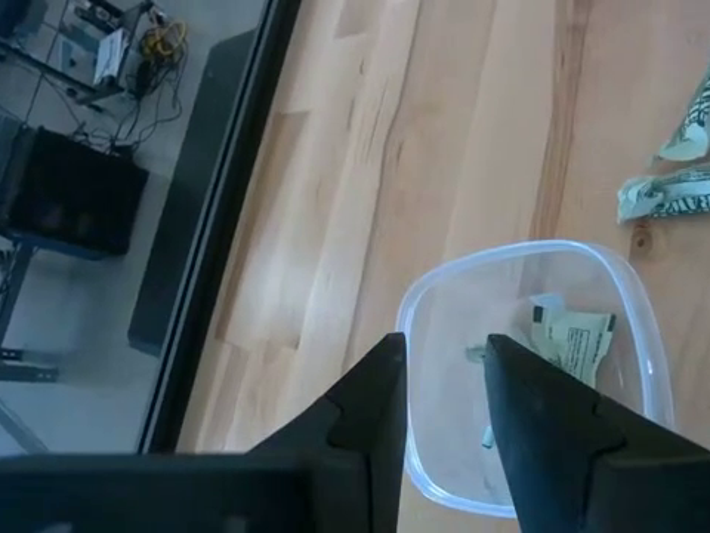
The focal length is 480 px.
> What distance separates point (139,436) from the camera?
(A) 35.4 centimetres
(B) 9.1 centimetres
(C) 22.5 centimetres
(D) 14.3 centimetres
A
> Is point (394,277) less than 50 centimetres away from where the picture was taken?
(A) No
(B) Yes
B
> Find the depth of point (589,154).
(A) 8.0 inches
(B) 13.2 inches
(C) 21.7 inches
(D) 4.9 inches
A
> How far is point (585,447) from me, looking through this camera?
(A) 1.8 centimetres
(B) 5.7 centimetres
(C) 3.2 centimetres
B
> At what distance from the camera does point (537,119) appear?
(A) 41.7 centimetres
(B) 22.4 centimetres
B
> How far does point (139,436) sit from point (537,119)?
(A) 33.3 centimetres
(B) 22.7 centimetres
A
